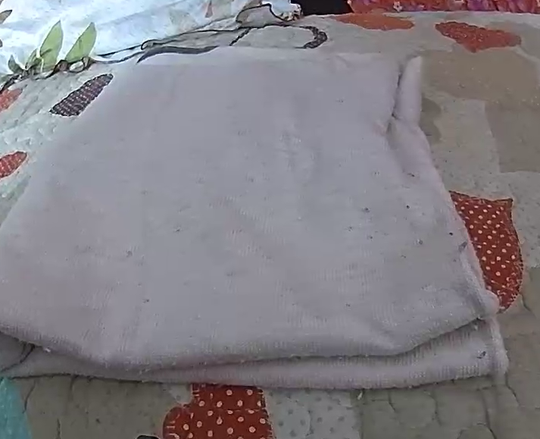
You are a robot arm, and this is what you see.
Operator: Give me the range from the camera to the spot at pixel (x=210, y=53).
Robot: 337 millimetres.
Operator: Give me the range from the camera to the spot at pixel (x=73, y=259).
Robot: 178 millimetres.
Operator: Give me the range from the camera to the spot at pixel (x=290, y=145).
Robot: 216 millimetres.
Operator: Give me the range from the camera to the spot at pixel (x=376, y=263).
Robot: 166 millimetres.
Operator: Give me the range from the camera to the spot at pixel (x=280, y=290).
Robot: 164 millimetres.
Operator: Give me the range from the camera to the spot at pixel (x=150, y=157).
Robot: 215 millimetres.
